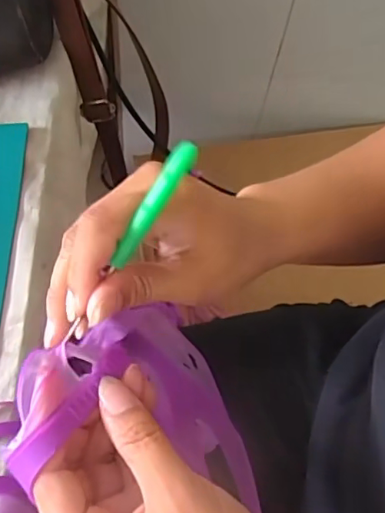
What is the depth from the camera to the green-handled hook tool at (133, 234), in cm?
24.4
